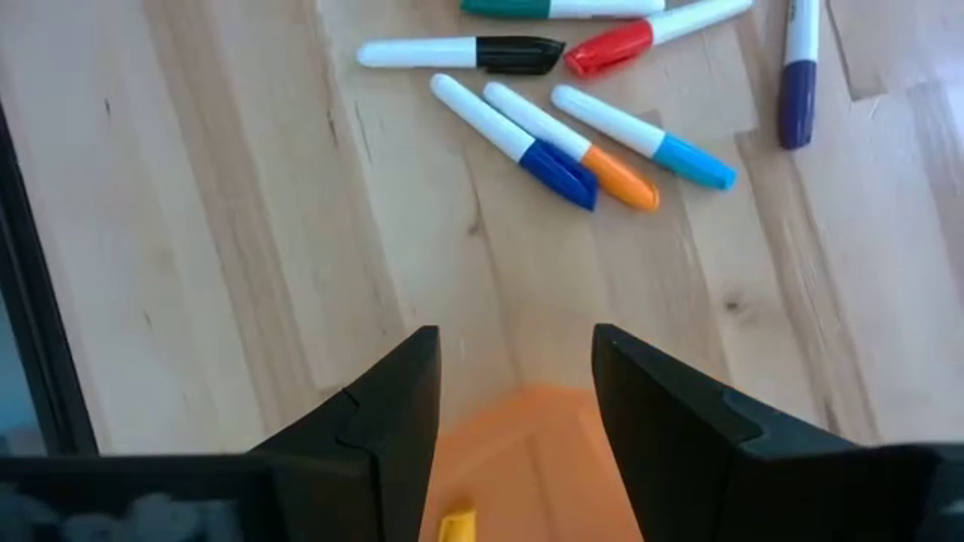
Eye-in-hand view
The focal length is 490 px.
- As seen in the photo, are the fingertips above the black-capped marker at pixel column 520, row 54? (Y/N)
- N
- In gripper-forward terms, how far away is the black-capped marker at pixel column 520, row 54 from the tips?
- 130 mm
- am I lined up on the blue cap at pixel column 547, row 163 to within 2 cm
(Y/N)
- N
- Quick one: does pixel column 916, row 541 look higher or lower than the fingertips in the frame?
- lower
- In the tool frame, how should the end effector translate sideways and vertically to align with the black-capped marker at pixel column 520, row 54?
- right by 6 mm, up by 69 mm
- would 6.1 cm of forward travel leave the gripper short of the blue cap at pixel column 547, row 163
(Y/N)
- Y
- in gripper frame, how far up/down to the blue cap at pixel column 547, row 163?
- up by 26 mm
